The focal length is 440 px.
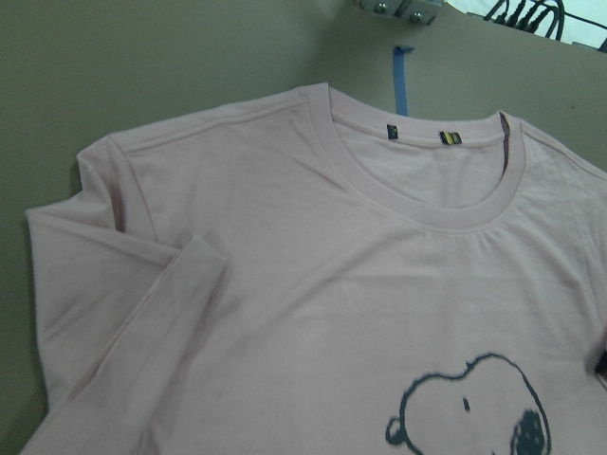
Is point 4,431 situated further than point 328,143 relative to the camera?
No

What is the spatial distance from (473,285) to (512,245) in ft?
0.171

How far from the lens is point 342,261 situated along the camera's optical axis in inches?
11.19

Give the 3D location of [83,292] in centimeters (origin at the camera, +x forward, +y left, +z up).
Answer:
(23.0, 11.5, -3.3)

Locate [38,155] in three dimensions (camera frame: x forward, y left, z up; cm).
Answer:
(24.4, 14.7, 4.1)

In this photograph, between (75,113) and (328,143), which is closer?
(75,113)

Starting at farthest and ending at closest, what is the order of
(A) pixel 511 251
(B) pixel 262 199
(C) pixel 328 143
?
1. (A) pixel 511 251
2. (C) pixel 328 143
3. (B) pixel 262 199

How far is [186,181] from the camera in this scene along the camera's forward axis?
0.877 feet

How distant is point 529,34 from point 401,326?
12.79 inches

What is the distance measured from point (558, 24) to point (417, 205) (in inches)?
13.48

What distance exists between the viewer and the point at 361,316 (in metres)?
0.277

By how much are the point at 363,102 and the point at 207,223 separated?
152mm

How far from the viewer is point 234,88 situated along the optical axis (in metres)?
0.298

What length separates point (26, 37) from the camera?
0.262 m

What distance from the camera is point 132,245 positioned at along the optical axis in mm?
245

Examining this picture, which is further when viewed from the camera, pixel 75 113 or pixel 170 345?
pixel 75 113

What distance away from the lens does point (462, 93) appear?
1.205 ft

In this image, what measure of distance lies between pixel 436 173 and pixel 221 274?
17.9 centimetres

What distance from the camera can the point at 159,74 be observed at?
0.927 feet

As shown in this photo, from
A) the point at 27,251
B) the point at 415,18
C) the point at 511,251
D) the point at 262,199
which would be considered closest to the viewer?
the point at 27,251

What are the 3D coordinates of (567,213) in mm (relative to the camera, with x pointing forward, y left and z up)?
(364, -218, 14)

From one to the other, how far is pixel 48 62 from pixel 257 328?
20.1 centimetres

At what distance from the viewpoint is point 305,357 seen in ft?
0.845
